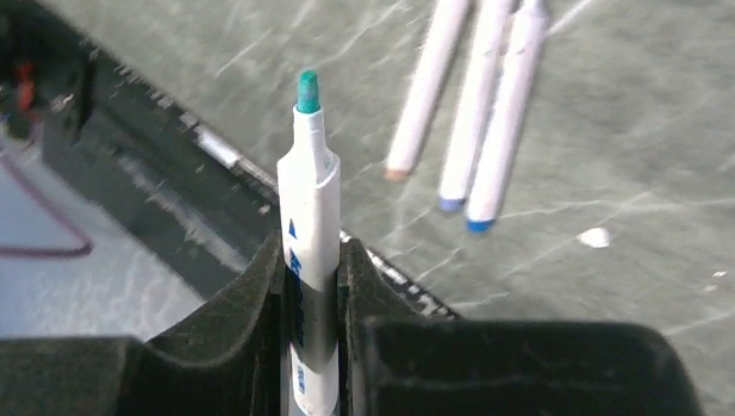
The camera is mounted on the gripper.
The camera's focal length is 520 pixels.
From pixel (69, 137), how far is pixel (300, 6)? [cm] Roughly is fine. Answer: 23 cm
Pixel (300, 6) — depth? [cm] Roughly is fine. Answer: 25 cm
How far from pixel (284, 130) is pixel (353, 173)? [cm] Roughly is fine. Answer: 5 cm
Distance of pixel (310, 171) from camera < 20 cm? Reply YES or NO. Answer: YES
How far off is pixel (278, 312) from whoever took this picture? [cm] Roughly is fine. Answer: 10 cm
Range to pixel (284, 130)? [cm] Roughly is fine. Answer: 28 cm
